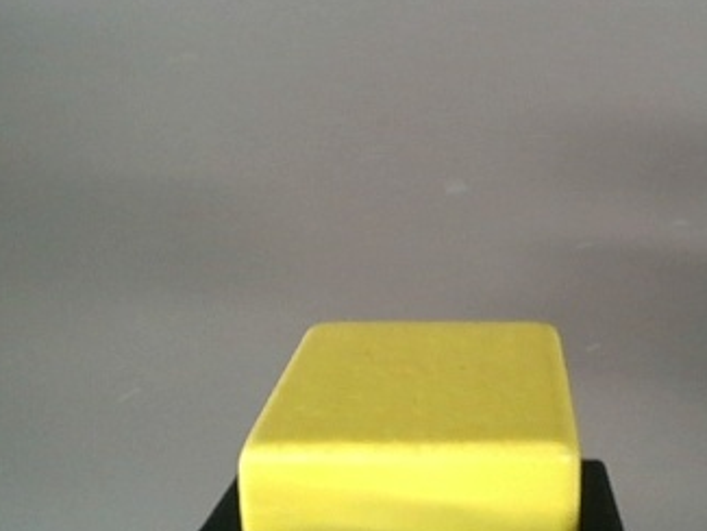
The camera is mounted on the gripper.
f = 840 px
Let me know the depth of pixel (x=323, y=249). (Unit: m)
0.39 m
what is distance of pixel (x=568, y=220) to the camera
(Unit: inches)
14 in
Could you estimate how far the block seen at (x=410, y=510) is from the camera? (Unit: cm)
13 cm
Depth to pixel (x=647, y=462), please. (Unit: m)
0.40 m
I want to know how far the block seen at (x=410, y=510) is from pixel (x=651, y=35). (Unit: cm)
27 cm
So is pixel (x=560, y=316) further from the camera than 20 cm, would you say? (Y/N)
Y
